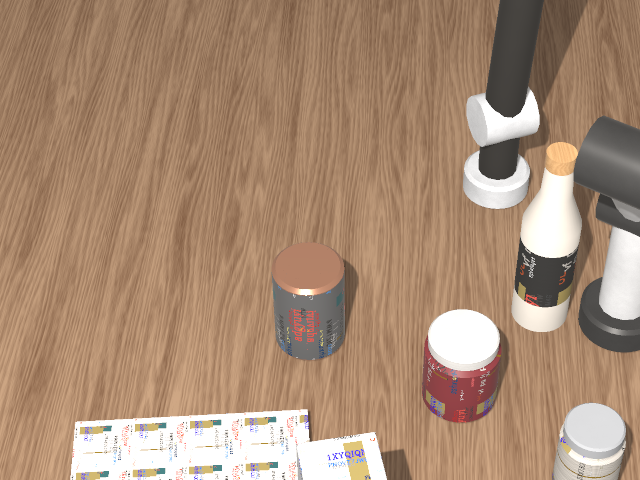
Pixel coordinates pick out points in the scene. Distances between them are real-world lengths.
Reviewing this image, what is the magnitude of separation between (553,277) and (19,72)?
78.3cm

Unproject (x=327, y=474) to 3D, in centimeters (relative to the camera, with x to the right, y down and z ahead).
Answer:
(0.6, 19.1, 112.0)

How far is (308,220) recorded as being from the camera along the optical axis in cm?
159.6

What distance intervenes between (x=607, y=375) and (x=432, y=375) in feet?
0.664

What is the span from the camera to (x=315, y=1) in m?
1.895

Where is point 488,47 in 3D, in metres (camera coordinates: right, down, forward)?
(0.222, -0.254, 1.817)

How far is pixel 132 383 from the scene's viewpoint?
143.3cm

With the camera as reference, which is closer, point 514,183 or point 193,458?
point 193,458

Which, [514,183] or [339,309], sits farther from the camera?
[514,183]

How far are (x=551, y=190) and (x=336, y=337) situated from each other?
0.897 ft

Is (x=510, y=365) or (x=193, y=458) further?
(x=510, y=365)

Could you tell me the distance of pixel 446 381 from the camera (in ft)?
4.406

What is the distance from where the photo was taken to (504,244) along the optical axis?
1.564 m

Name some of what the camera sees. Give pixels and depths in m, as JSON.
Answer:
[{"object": "jar", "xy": [461, 365], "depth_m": 1.324}]

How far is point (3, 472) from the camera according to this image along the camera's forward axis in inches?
53.45

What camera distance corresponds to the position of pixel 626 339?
4.693 feet

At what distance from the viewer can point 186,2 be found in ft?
6.228

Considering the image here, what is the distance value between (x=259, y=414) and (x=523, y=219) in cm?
33.0
